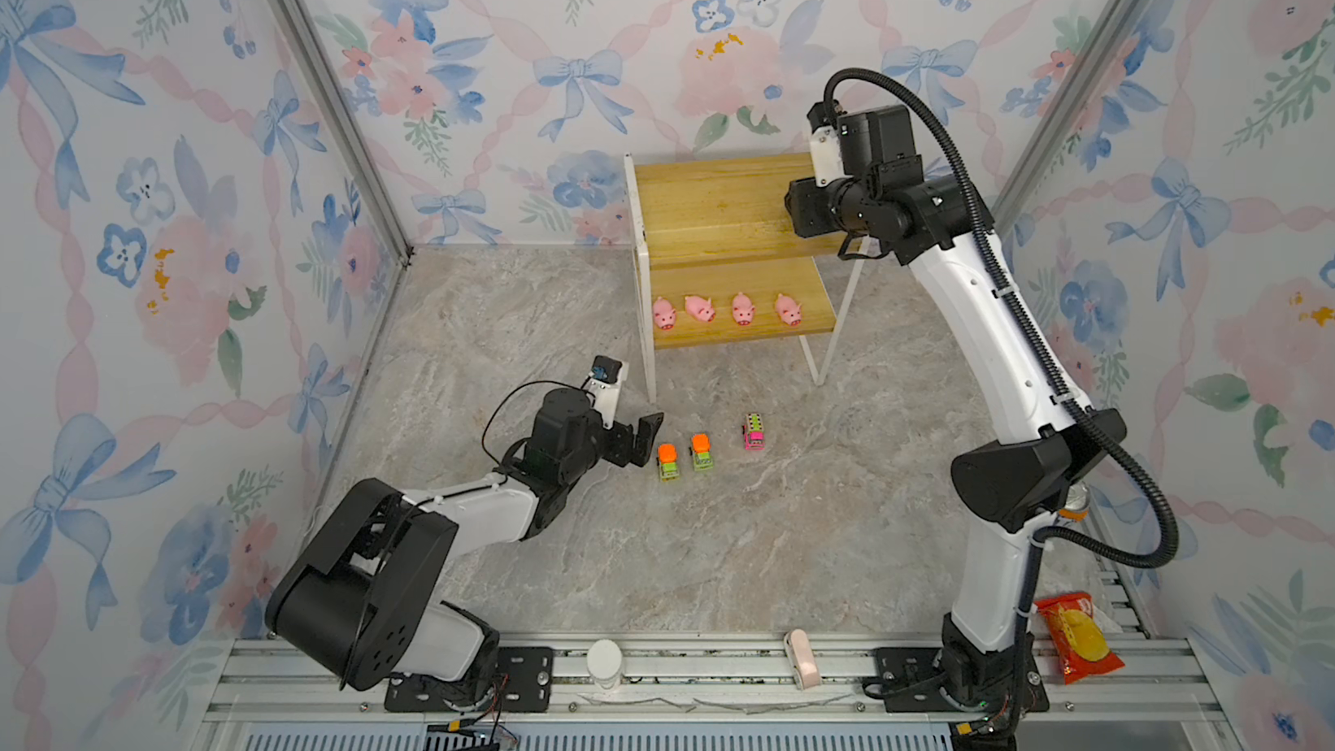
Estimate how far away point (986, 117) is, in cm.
103.1
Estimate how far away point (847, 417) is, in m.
0.994
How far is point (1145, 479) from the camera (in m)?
0.438
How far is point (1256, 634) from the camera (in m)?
0.691
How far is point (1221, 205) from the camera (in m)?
0.730
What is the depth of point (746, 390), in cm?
102.0
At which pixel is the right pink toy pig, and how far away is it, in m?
(788, 310), 0.897 m
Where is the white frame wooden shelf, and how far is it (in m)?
(722, 262), 0.768 m
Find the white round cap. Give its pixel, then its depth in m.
(605, 658), 0.706 m
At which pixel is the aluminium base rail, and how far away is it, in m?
(1072, 704), 0.740 m
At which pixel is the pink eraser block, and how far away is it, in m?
(799, 641), 0.756 m
